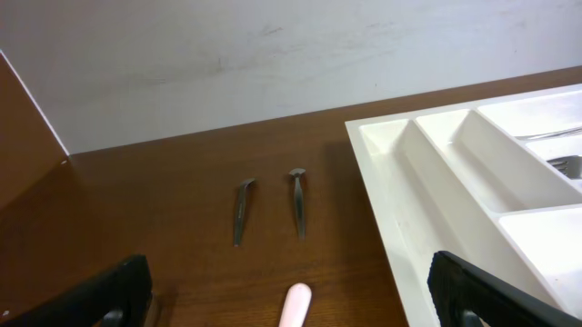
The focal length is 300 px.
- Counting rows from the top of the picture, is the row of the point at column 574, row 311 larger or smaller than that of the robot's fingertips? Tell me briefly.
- The row number is larger for the point at column 574, row 311.
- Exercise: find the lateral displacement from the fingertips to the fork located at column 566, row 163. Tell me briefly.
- Best guess: 32.1 cm to the right.
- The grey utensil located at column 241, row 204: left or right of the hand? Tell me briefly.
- That's left.
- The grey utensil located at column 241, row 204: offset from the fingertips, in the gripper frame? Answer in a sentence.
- Move 6.7 cm to the left, 14.9 cm down and 25.8 cm forward.
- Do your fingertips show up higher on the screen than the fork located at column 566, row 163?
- No.
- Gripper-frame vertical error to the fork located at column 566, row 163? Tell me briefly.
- You'd move 7.7 cm down.
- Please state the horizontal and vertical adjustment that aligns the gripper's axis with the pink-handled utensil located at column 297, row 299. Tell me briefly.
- Go 0.5 cm to the right and 14.7 cm down.
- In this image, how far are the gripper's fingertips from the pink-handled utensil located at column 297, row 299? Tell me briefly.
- It's 18.2 cm.
